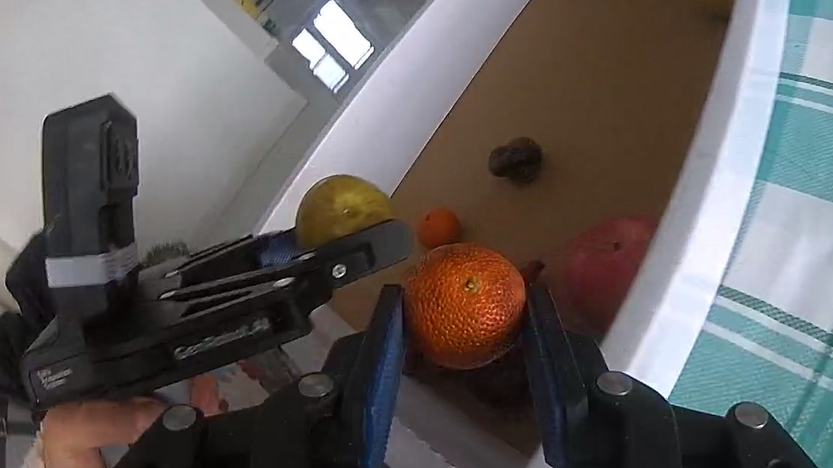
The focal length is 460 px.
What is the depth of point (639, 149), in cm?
30.4
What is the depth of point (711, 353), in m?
0.208
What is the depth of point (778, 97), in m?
0.266
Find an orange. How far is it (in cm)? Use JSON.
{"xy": [464, 294], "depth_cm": 11.0}
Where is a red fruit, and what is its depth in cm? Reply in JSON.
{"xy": [602, 261], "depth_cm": 22.1}
